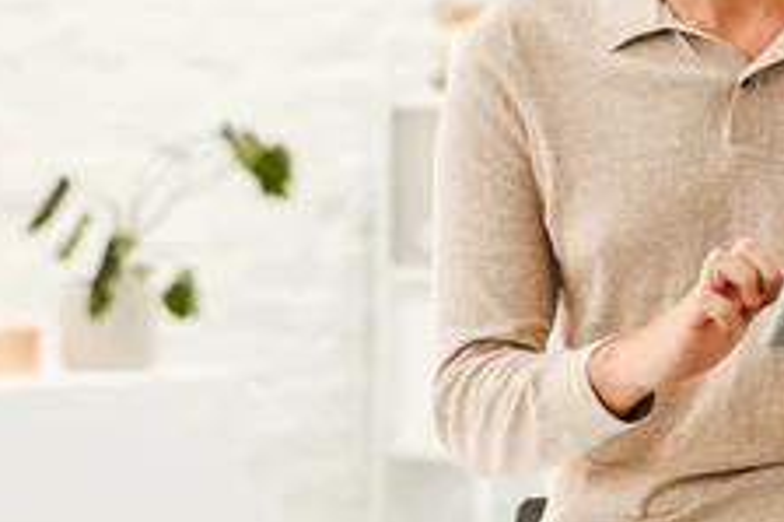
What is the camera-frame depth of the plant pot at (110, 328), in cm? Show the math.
Edges: (59, 321), (157, 321)
Physical span parallel to the image plane ≈ 17.9 cm
Apparent span = 157 - 59 = 98 px
Focal length ≈ 3170 px
Distance from the camera = focal length * physical span / apparent span = 3170 * 17.9 / 98 = 579.0 cm
